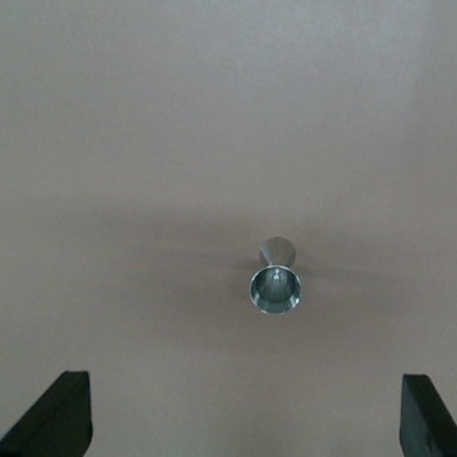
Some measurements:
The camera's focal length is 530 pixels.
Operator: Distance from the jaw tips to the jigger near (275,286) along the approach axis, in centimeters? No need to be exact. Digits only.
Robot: 40
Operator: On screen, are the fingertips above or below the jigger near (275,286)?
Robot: below
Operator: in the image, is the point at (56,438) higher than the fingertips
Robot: no
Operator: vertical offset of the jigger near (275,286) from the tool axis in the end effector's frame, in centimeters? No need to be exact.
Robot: down by 9
